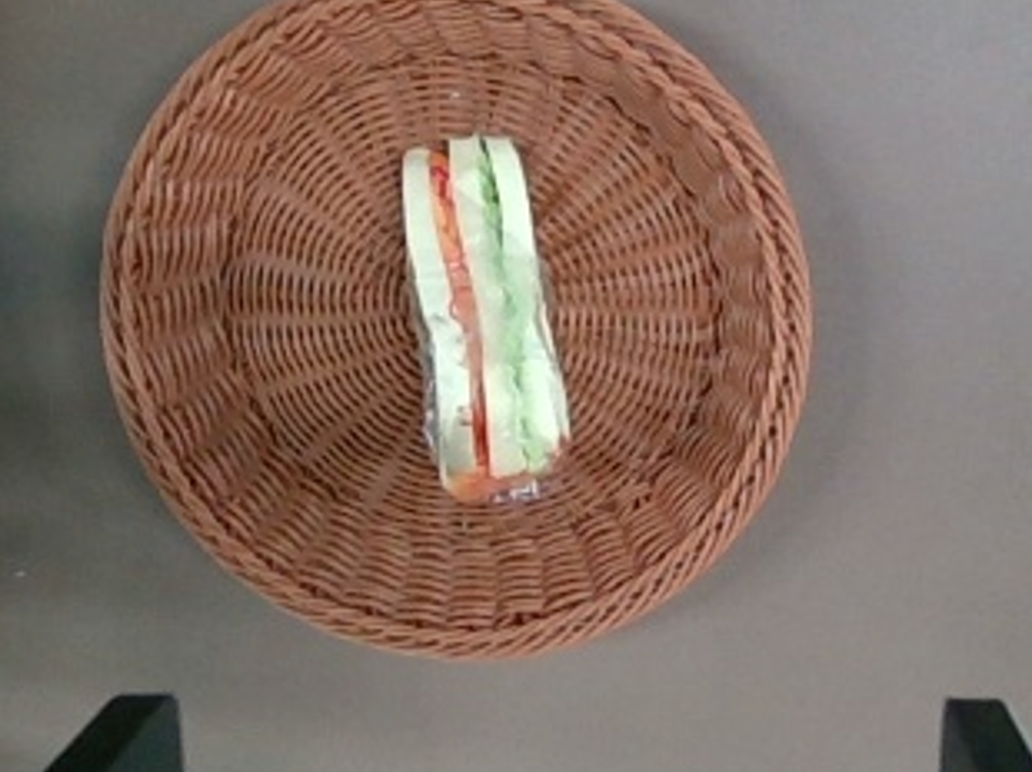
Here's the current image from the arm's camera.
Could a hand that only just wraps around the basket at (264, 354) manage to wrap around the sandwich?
yes
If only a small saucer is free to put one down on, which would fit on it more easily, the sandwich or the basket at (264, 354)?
the sandwich
